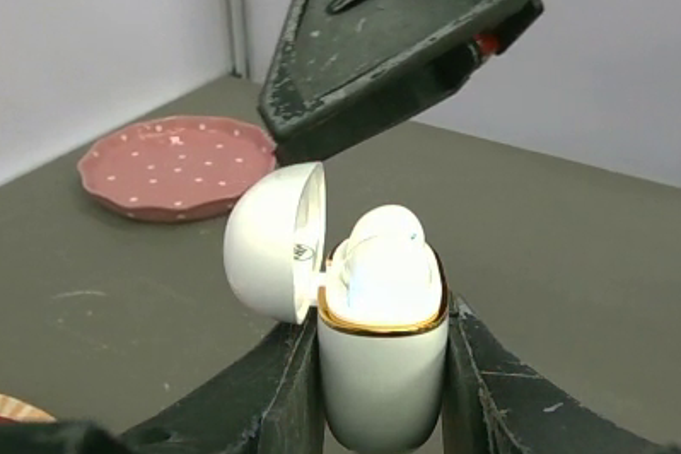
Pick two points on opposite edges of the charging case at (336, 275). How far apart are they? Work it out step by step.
Actual size ≈ 5.1 cm
Endpoints: (266, 176), (436, 417)
Apparent size = √((436 − 266)² + (417 − 176)²) = 295 px
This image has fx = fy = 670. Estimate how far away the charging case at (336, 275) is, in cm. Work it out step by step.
Distance = focal length × actual size ÷ apparent size = 670 × 5.1 ÷ 295 = 11.6 cm
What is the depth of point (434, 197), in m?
0.673
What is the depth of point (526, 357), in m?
0.488
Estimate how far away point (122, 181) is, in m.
0.662
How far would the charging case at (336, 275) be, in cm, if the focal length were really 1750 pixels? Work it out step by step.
Distance = focal length × actual size ÷ apparent size = 1750 × 5.1 ÷ 295 = 30.3 cm
